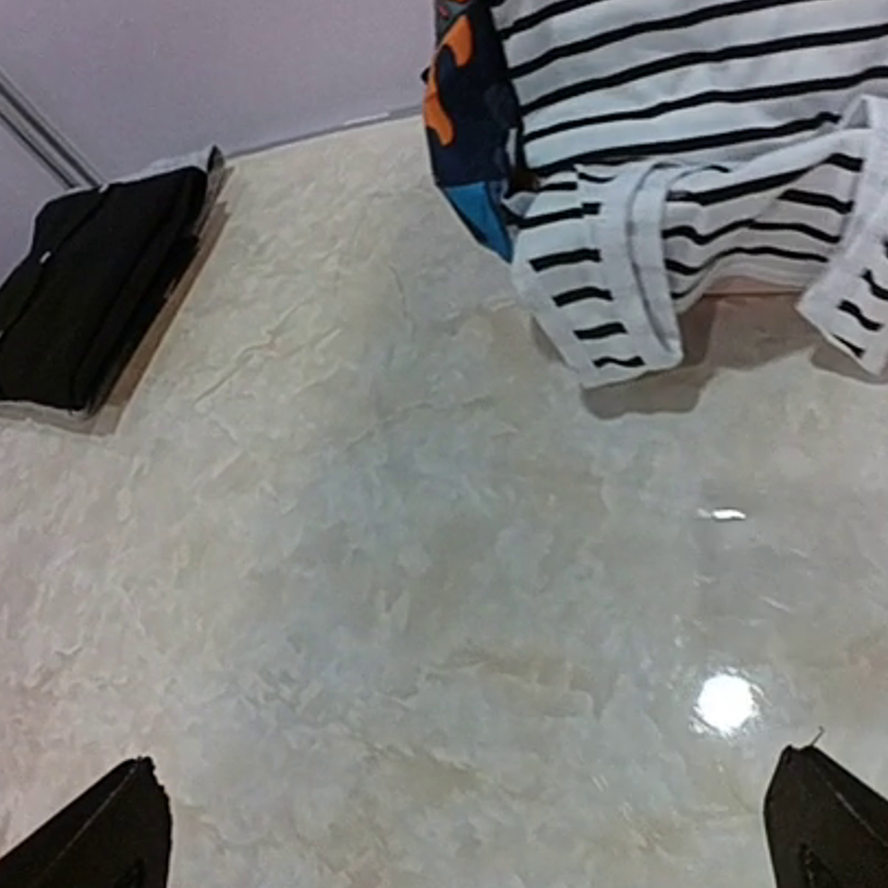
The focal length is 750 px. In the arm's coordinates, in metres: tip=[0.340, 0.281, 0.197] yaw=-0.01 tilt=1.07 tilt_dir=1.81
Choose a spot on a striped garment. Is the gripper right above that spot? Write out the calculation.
Striped garment: at (692, 42)
Where the gripper would land: (679, 827)
Error right in the image ≈ 0.074 m
Error up in the image ≈ 0.258 m
Image right, in the arm's axes = (cos(yaw), sin(yaw)) = (cos(-0.01), sin(-0.01)) = (1.000, -0.010)
Image up, in the arm's axes = (-sin(yaw), cos(yaw)) = (0.010, 1.000)
Move = error right · image right + error up · image up = 0.074 · (1.000, -0.010) + 0.258 · (0.010, 1.000) = (0.077, 0.257) m
New position = tip + move = (0.340, 0.281) + (0.077, 0.257) = (0.417, 0.538) m
Distance to move = √(0.077² + 0.257²) = 0.268 m
Lined up (within 0.02 m)? 0.268 ≥ 0.02, so no
